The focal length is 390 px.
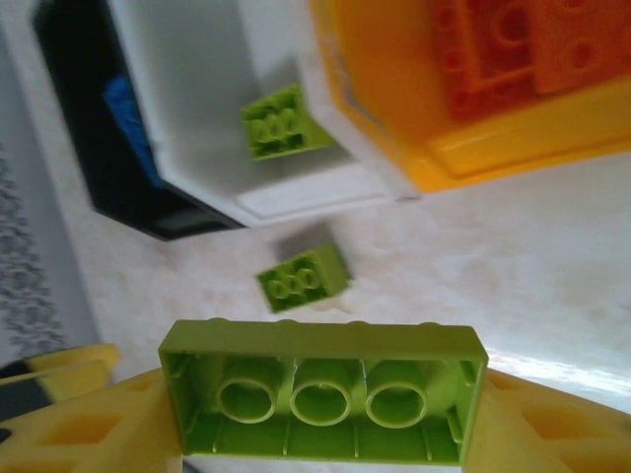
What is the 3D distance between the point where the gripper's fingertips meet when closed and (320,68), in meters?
0.095

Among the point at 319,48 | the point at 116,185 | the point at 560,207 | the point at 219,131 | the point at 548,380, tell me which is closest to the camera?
the point at 319,48

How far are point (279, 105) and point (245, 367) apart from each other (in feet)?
0.516

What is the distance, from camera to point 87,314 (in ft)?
2.194

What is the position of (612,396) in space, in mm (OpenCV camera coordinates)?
(129, 68, 167)

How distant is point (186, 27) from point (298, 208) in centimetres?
12.2

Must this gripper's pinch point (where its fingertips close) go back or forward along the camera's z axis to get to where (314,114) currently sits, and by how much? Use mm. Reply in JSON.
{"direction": "forward", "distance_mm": 39}

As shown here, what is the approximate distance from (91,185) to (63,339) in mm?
490

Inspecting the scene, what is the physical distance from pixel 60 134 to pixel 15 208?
0.187m

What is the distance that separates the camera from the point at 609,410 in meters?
0.069

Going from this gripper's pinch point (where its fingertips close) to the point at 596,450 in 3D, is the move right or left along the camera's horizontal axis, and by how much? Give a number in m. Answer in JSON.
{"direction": "right", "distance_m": 0.042}

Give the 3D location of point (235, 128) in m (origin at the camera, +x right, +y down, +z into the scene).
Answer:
(-0.049, -0.068, 0.235)

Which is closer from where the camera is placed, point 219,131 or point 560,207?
point 560,207

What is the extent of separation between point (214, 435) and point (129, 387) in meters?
0.022

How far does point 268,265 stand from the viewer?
0.297 meters

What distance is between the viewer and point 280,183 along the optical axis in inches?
7.85

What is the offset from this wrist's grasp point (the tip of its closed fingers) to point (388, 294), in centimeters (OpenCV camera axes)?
(4.3, -0.4, 13.7)

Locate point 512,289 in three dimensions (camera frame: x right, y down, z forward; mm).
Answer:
(93, 23, 183)

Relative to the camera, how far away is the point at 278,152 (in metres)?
0.219

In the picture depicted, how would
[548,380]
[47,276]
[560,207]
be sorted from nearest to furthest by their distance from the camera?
[560,207] < [548,380] < [47,276]

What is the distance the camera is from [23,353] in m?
0.608

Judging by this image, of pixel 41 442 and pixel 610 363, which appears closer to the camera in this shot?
pixel 41 442

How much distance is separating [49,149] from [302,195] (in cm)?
53.1

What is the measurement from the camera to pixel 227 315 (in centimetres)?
35.6

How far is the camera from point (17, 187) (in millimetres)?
604

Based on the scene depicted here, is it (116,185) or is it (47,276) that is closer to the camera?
(116,185)

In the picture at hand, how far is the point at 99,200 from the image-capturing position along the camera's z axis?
28.7 cm
